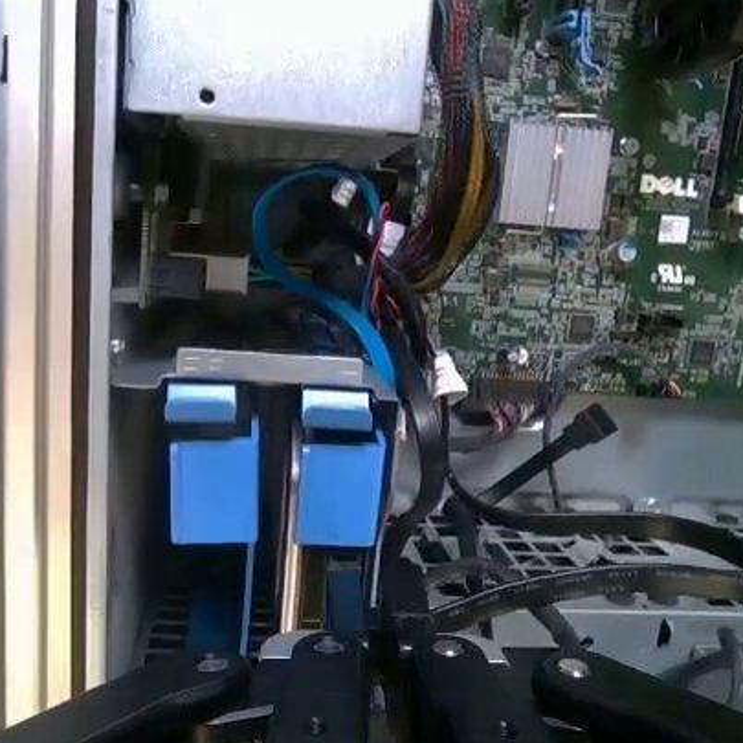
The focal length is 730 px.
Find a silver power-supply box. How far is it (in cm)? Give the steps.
Pixel: (279, 35)
Edge pixels: (130, 39), (429, 45)
Size in the image = sqrt((429 - 130)**2 + (45 - 39)**2) = 299 px
True size ~ 6.1 cm
Distance = focal length * true size / size in the image = 730 * 6.1 / 299 = 14.9 cm
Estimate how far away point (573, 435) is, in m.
0.298
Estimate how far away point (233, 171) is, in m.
0.234
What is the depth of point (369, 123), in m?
0.152
